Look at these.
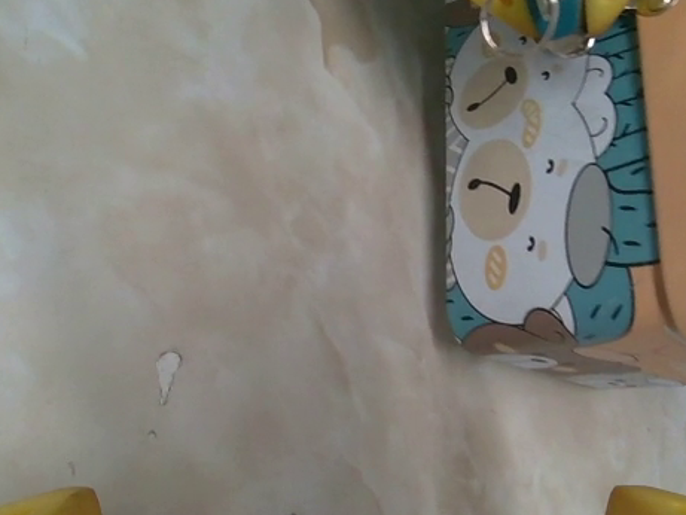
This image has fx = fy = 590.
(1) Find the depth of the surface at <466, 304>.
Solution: 16.5 cm
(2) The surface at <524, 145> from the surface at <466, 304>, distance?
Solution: 4.7 cm
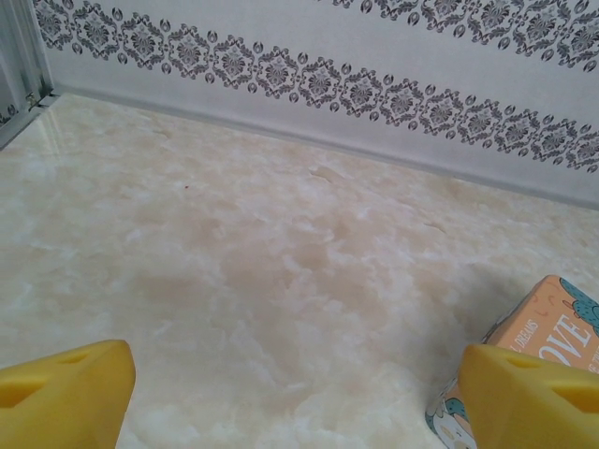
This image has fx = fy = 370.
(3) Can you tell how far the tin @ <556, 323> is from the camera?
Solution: 29.6 cm
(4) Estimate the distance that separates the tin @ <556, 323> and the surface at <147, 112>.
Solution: 51.6 cm
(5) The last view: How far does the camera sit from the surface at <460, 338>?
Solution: 35.6 cm
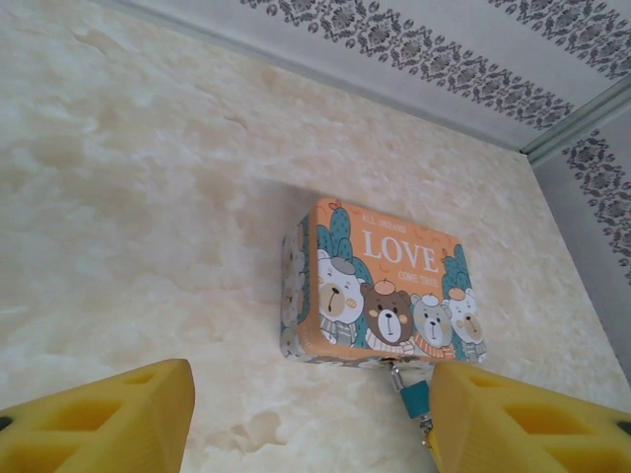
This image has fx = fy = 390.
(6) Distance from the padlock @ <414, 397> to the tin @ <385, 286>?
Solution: 9.7 cm
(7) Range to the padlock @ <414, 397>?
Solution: 32.4 cm
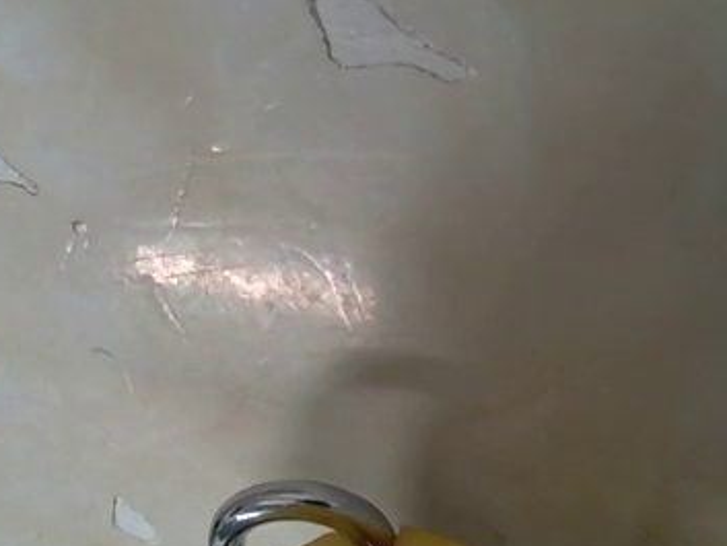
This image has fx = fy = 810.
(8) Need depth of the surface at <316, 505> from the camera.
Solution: 9.7 cm
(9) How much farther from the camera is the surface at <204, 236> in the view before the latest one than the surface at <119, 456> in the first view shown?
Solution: 22.7 cm
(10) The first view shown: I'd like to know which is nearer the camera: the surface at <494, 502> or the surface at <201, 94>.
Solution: the surface at <201, 94>
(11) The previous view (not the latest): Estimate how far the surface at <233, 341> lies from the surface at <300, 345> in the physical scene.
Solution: 5.6 cm
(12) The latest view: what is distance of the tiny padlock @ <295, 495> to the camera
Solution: 9.8 cm
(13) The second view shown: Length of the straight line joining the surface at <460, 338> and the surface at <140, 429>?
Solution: 29.0 cm
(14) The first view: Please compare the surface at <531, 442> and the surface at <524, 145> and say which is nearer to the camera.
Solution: the surface at <524, 145>
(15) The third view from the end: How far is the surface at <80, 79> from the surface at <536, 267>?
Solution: 66.2 cm
